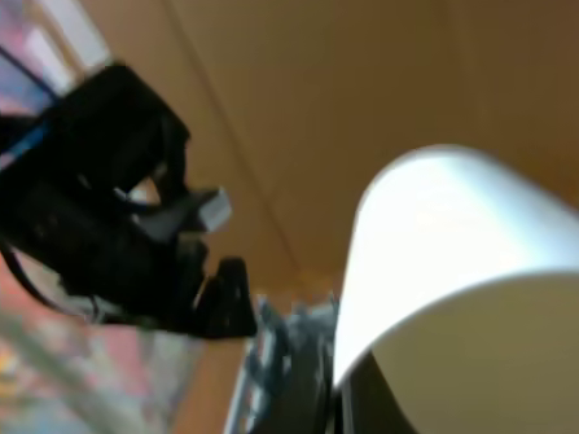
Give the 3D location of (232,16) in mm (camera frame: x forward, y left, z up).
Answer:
(620, 82, 293)

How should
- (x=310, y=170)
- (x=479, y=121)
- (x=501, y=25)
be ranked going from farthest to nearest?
(x=310, y=170)
(x=479, y=121)
(x=501, y=25)

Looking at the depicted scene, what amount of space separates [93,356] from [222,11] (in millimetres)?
806

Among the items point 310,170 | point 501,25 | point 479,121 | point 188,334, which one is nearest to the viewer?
point 188,334

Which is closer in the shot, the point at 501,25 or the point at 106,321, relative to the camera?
the point at 106,321

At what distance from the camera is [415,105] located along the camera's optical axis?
64.2 centimetres

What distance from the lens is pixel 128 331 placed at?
95.0 centimetres

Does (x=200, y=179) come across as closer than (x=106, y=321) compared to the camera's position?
No

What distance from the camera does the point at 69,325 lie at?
3.154 feet

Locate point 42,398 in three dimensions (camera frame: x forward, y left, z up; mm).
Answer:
(1088, 603, -445)

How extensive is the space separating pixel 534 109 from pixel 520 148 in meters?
0.06

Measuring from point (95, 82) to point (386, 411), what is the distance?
25.9 cm

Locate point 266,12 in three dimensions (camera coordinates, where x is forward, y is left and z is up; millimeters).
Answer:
(611, 32, 297)

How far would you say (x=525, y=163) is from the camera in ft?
2.16

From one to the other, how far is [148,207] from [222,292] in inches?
3.22

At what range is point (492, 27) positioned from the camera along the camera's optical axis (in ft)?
1.89

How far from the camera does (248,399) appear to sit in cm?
49.2

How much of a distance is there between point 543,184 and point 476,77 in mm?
223

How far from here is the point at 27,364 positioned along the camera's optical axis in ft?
3.40

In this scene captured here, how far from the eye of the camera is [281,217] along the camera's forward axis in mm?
768

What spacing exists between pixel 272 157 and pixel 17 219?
497 millimetres

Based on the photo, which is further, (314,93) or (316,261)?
(316,261)

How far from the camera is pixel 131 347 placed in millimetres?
977
